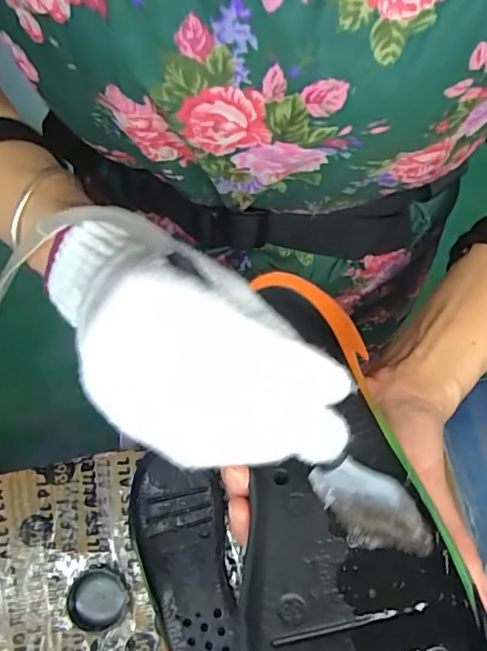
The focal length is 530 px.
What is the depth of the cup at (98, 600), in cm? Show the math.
Endpoints: (98, 568), (98, 632)
True size ≈ 6.7 cm
Size in pixels = 632 - 568 = 64 px
Distance = focal length · true size / size in pixels = 530 · 6.7 / 64 = 55.5 cm
